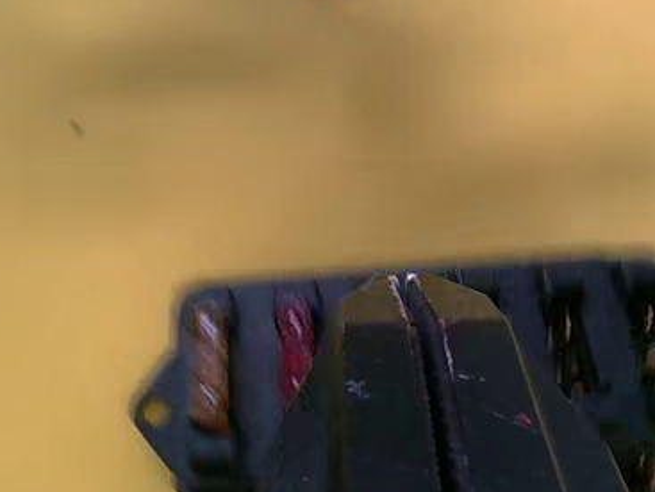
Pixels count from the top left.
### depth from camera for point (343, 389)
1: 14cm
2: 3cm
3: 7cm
3

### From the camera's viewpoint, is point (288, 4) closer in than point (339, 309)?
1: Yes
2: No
2

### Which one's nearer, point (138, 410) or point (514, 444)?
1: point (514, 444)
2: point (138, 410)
1

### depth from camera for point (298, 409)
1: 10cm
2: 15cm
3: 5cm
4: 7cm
4

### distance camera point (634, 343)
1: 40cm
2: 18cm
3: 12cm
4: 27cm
3

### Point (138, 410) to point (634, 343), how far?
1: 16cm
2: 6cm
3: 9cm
3

